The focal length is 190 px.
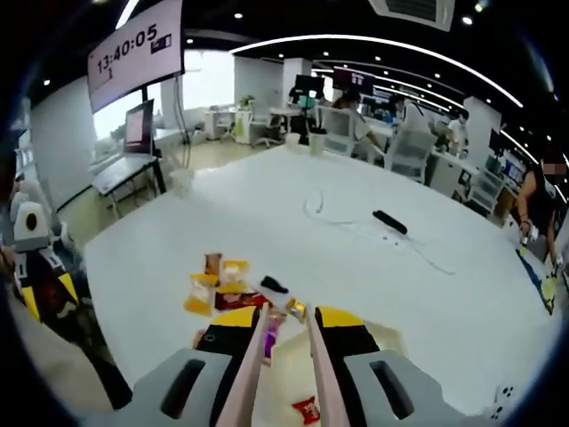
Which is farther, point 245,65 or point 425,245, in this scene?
point 245,65

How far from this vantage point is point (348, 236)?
443 millimetres

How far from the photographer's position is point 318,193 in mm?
602

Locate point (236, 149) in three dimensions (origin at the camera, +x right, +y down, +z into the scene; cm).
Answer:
(-98.8, -136.9, 339.2)

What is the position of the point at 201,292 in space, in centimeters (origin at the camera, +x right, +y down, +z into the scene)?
(-14.7, 12.2, 28.0)

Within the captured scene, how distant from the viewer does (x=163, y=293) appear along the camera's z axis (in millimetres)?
281

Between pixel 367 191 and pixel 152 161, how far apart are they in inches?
32.37

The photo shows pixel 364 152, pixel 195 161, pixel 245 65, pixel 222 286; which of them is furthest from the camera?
pixel 245 65

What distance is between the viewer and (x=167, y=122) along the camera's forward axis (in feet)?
10.645

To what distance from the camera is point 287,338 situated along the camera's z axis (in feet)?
0.807

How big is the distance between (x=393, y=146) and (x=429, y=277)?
4.292 ft

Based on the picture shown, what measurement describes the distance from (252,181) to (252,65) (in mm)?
5784

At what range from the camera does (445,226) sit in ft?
1.637

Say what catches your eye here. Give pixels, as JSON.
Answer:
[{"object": "light cable", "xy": [334, 220]}]

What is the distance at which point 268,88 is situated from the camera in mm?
4917

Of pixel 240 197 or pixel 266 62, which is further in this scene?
pixel 266 62

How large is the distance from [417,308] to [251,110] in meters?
3.832

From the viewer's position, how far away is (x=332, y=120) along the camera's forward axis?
1.754m
